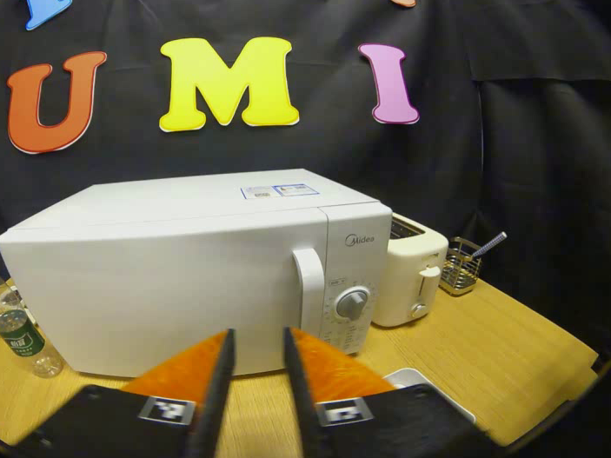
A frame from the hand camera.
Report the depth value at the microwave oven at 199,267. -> Looks like 0.213 m.
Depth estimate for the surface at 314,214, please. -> Roughly 0.236 m from the viewpoint.
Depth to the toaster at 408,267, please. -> Roughly 0.360 m from the viewpoint.
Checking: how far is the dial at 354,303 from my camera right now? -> Roughly 0.280 m from the viewpoint.
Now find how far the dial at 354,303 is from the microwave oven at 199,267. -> Looks like 0.162 m.
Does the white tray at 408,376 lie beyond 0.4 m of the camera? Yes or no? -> No
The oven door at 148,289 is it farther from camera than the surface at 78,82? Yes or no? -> No
